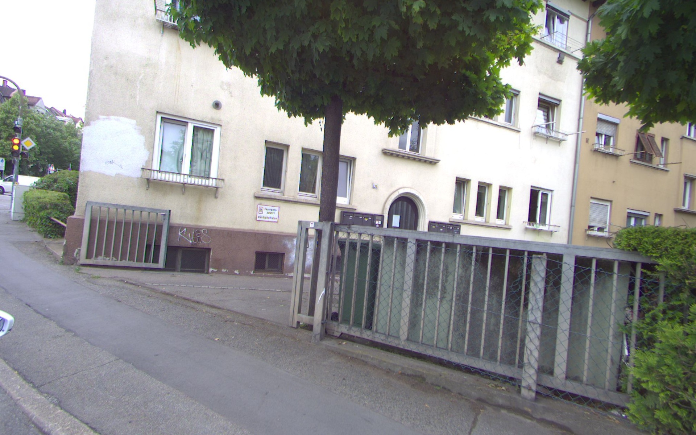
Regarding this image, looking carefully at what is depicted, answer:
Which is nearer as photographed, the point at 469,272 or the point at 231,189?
the point at 469,272

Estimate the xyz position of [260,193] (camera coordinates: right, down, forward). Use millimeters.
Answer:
(-1987, -715, 7929)

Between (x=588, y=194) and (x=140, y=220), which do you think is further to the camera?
(x=588, y=194)

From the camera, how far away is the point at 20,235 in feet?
27.9

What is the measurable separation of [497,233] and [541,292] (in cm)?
878

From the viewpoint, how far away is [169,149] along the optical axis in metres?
7.33

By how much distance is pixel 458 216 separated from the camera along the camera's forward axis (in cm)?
1053

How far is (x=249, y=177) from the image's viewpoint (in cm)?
782

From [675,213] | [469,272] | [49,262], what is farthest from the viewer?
[675,213]

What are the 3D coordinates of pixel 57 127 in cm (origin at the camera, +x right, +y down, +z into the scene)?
(-4616, -1513, 5652)

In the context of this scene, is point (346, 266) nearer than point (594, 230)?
Yes

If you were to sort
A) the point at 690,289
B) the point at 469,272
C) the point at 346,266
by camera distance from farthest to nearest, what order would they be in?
the point at 346,266 → the point at 469,272 → the point at 690,289

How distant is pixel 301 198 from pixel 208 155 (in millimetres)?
2192

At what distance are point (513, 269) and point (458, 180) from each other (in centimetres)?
771

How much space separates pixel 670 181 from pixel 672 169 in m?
0.49

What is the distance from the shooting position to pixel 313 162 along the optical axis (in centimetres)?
919

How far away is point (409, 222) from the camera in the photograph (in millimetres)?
11203

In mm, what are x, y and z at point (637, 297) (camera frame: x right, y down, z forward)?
(2493, 584, 3092)

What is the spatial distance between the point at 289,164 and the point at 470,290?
581cm

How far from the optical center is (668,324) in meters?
2.51

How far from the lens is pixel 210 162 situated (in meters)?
7.56

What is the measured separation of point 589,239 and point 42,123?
236 feet

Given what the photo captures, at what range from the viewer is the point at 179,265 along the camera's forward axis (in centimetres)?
738
